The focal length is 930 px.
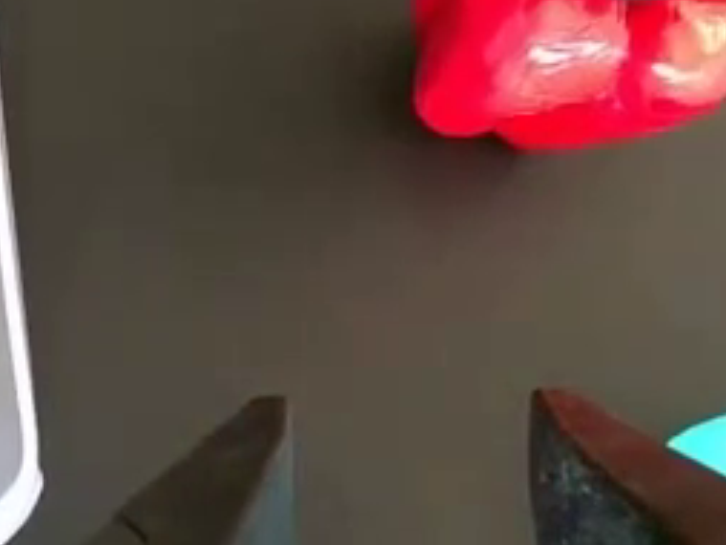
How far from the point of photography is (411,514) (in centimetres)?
21.9

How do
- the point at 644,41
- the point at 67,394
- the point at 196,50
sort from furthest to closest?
1. the point at 196,50
2. the point at 67,394
3. the point at 644,41

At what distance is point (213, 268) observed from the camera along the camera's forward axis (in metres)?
0.22

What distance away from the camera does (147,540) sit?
7.0 cm

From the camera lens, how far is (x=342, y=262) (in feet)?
0.75

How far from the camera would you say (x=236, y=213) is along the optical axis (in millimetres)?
227

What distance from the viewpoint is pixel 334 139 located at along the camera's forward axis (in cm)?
23.8

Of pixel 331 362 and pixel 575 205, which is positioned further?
pixel 575 205

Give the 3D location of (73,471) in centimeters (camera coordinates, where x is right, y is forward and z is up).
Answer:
(-6.5, 20.5, -4.5)

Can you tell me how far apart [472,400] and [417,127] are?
0.07m

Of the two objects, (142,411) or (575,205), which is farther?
(575,205)

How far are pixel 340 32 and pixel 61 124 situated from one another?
75mm

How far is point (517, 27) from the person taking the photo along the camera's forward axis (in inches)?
7.19

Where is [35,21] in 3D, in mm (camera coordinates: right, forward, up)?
(-82, 228, 62)

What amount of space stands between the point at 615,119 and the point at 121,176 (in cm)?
11.4

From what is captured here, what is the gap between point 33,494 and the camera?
20.2cm

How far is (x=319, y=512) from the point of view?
0.21 m

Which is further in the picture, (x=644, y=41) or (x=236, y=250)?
(x=236, y=250)

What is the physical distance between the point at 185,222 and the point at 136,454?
5.6 centimetres

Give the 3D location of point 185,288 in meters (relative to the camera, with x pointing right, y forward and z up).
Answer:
(-0.043, 0.220, -0.004)

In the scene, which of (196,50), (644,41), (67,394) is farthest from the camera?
(196,50)

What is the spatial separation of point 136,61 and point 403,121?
6.9 cm

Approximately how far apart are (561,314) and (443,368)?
0.03 m
